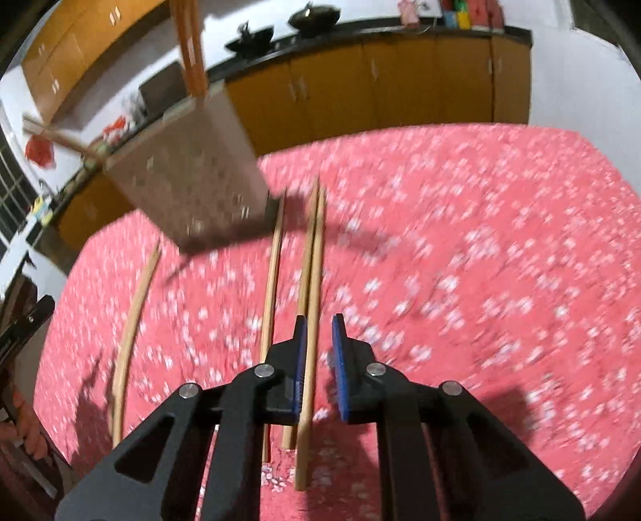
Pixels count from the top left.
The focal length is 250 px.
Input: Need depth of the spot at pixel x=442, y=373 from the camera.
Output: 122 mm
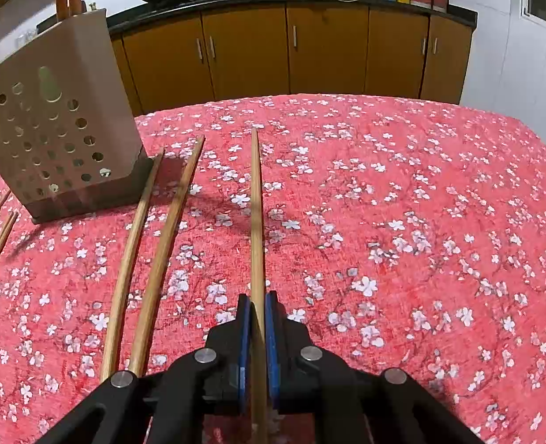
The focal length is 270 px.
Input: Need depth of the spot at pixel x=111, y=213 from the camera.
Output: 180 mm
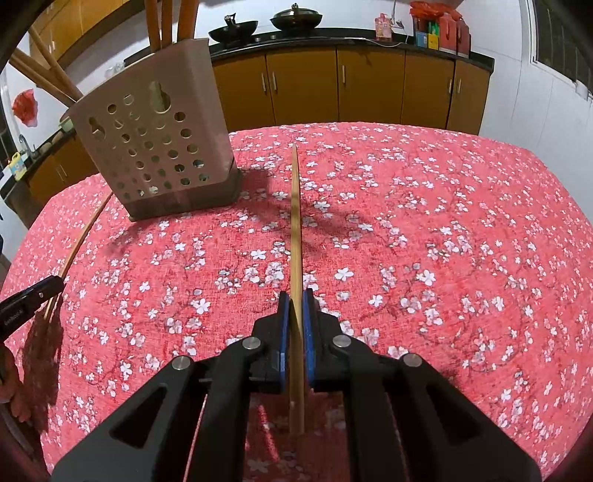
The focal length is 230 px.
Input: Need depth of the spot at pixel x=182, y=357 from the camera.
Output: 67 mm
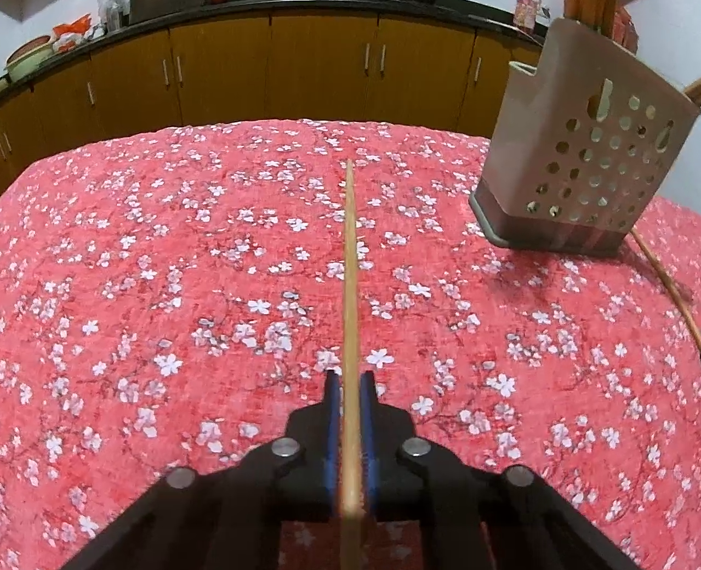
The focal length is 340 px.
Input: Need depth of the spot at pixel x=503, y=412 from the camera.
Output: 124 mm
